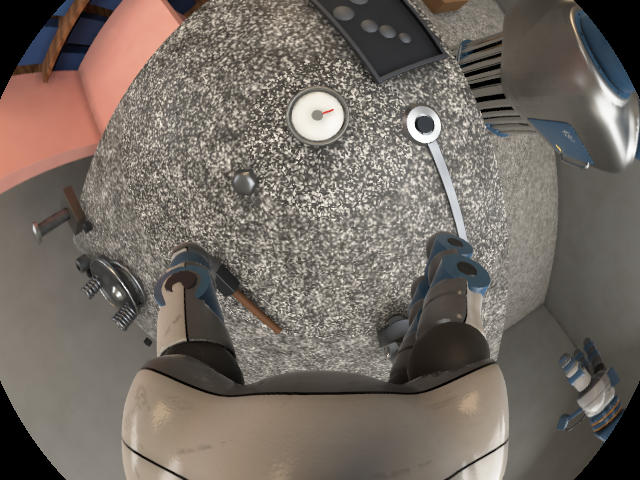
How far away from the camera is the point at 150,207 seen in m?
0.356

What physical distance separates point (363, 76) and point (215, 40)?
0.856ft

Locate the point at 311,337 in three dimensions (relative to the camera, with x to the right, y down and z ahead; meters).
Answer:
(-0.022, 0.254, 0.509)

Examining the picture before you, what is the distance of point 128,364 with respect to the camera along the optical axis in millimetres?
645

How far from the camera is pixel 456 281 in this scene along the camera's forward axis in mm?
61

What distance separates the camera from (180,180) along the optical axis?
32.9cm

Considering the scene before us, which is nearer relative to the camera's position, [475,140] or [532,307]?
[475,140]

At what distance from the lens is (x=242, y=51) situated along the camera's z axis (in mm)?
225

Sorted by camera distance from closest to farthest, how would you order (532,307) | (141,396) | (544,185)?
(141,396)
(544,185)
(532,307)

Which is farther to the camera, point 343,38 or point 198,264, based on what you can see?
point 343,38

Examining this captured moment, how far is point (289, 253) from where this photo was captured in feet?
1.284

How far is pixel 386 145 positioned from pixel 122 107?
21.85 inches

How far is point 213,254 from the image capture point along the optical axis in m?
0.402

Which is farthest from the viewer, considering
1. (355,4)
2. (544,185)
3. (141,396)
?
(544,185)

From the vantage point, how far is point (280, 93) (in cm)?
26.2

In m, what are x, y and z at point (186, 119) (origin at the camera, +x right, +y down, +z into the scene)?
(-0.235, -0.212, 0.276)

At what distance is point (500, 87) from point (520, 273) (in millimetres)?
1919

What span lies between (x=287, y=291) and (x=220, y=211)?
8.41 inches

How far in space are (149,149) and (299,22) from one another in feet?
1.183

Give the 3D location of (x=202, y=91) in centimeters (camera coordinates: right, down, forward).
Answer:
(-19.8, -25.1, 25.4)

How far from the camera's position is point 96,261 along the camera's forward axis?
42.4 centimetres

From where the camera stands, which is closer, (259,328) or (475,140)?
(475,140)

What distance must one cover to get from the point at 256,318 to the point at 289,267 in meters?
0.191
